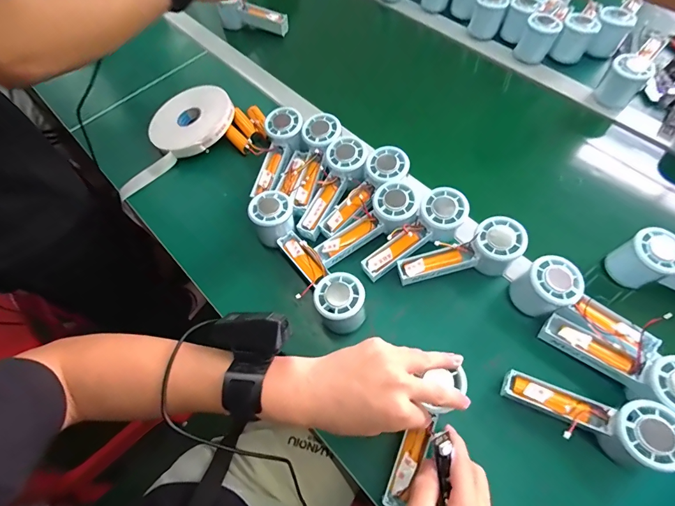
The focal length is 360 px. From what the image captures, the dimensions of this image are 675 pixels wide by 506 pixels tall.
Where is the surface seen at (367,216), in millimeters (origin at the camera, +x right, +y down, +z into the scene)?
(40, -47, 475)

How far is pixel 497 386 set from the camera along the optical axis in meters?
0.415

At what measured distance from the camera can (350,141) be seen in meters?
0.504

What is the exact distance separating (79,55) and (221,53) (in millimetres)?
453

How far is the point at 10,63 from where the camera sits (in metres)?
0.340

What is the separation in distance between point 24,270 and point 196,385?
465mm

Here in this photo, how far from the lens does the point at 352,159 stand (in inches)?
19.50

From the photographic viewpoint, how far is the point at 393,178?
0.476 metres

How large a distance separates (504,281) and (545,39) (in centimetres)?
45.3

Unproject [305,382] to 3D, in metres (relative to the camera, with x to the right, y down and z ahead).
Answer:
(-0.027, 0.112, 0.313)

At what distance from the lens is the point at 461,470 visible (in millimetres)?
323

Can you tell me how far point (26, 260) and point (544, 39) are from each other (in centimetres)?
92.4

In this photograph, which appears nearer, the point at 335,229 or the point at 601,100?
the point at 335,229

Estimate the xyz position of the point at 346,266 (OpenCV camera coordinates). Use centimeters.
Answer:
(1.2, 1.8, 48.5)

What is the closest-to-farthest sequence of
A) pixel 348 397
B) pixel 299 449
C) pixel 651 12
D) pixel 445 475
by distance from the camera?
pixel 348 397 → pixel 445 475 → pixel 299 449 → pixel 651 12

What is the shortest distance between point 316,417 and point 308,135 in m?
0.380

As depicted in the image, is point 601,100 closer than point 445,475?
No

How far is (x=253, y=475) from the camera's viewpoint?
430 millimetres

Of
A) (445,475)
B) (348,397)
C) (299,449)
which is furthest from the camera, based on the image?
(299,449)

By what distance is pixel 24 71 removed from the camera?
0.360 m

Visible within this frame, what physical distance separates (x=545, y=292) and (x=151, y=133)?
0.607m

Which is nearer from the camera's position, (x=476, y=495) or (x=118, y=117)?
(x=476, y=495)

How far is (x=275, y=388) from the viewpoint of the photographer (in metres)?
0.310
